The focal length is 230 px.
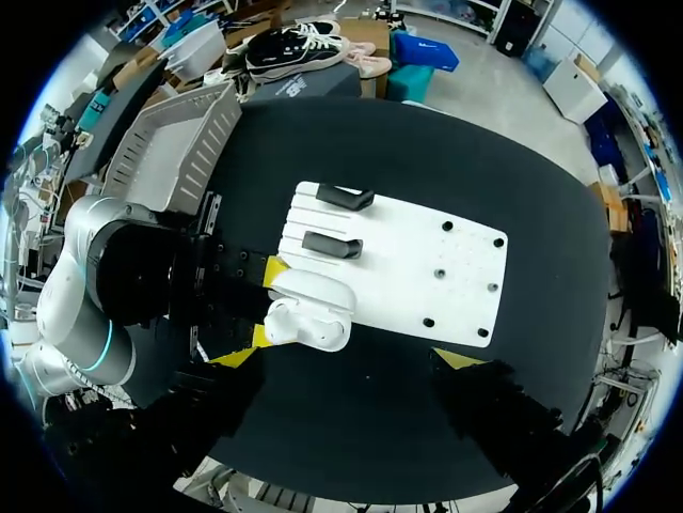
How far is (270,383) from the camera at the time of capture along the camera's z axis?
0.271 metres

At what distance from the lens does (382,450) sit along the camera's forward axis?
0.253 m

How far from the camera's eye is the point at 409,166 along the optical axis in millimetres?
281

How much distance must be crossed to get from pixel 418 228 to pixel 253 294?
8.19 inches

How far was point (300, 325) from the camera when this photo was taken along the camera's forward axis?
120mm

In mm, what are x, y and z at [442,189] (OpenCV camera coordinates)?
(131, -108, 275)

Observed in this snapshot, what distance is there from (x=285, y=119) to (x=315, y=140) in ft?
0.261

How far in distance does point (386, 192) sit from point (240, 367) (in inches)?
10.36

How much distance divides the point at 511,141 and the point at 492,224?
189mm

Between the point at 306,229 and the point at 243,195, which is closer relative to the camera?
the point at 306,229

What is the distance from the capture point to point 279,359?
27.3cm

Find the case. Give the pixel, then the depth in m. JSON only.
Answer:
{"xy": [311, 314], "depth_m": 0.123}

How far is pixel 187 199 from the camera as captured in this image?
0.266 metres

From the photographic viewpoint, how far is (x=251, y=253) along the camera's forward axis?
0.448ft

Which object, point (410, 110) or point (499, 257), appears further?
point (410, 110)

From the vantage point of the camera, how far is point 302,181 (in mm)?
290

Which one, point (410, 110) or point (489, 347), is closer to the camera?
point (489, 347)

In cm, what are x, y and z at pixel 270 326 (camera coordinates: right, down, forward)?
(-4.0, 3.1, 11.1)
